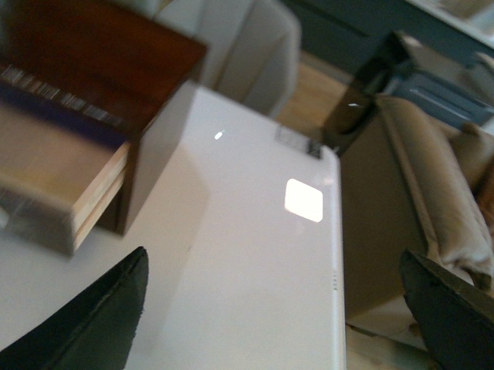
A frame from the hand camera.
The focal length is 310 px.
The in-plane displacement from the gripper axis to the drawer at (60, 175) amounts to 0.211 metres left and 0.083 metres down.
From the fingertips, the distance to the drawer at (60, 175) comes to 0.313 metres.
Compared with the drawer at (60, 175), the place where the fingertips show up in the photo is lower.
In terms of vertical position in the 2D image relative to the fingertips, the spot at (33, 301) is further down.
